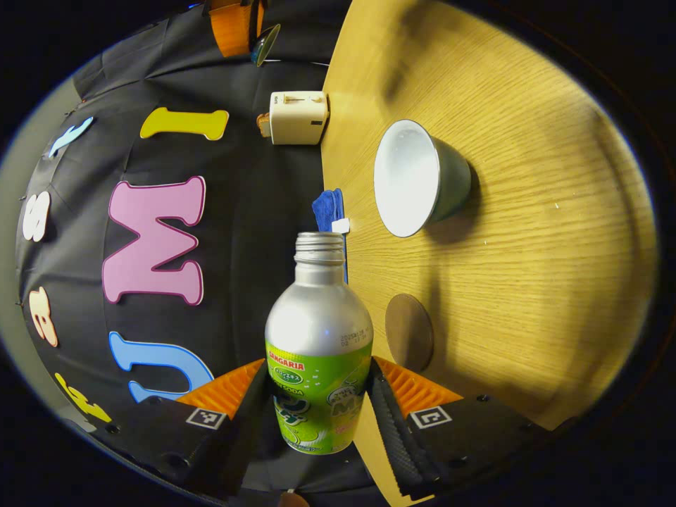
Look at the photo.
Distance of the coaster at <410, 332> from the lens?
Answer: Relative to the camera, the coaster at <410, 332> sits at a depth of 199mm.
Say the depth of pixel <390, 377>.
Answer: The depth of pixel <390, 377> is 104mm.
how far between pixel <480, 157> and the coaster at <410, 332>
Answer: Straight-line distance, pixel <480, 157> to the coaster at <410, 332>: 178mm.
